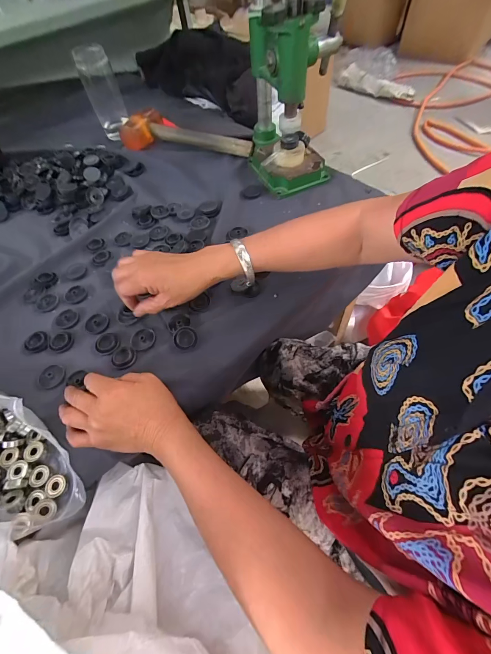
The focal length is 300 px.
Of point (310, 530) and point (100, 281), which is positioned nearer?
point (310, 530)

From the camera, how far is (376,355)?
0.32m

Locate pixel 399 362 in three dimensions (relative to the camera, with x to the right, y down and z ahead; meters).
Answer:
(0.146, 0.033, 0.282)

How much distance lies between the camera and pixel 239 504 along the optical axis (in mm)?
256

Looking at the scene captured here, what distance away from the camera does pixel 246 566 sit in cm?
22.1

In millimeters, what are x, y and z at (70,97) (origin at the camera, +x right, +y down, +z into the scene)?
(-539, -706, 918)

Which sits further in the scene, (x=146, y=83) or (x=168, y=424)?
(x=146, y=83)

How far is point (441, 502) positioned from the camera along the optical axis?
0.20 metres

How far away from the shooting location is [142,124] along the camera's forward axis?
0.66m

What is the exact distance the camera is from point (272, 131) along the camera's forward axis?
0.62m

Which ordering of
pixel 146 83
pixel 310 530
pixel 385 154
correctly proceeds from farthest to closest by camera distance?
pixel 385 154
pixel 146 83
pixel 310 530

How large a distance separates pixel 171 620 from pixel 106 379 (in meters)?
0.24

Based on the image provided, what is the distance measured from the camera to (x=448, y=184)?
0.27m

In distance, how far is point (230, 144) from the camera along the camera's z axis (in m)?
0.63

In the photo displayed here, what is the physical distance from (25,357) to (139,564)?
30.5 centimetres

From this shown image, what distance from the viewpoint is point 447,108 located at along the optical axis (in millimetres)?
1722

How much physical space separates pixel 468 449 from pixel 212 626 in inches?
11.22

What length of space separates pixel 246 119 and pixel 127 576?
87.9 cm

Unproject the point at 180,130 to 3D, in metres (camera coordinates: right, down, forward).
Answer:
(-0.145, -0.438, 0.666)

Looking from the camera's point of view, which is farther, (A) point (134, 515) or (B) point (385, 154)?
(B) point (385, 154)

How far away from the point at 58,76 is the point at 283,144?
78.0 cm

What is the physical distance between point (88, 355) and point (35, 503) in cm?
17.2

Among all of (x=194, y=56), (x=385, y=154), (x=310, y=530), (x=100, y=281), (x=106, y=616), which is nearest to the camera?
(x=106, y=616)
